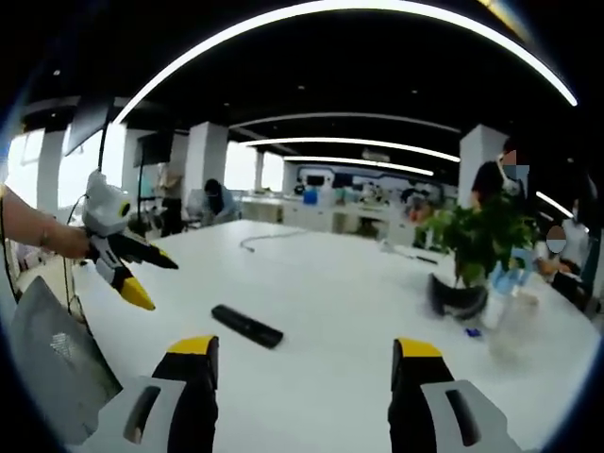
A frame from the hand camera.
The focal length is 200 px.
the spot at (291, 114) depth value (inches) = 130.2
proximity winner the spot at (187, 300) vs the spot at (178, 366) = spot at (178, 366)
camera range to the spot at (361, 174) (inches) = 202.8
